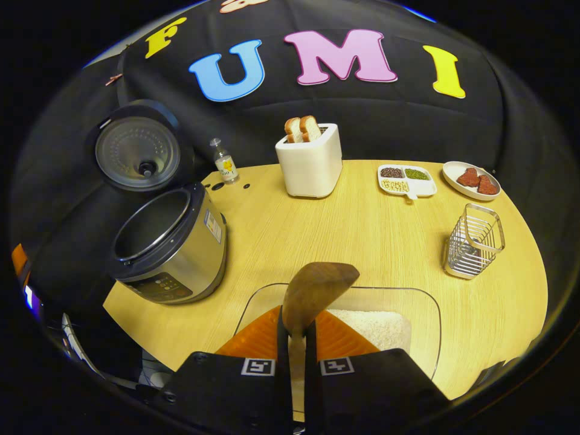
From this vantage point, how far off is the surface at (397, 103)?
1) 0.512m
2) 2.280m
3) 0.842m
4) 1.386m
1
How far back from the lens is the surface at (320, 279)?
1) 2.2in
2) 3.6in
2
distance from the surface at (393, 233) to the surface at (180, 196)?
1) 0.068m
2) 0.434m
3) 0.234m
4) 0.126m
2
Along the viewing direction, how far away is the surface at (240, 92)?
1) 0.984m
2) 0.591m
2
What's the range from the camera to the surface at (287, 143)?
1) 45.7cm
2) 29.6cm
1
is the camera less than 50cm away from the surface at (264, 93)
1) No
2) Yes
1
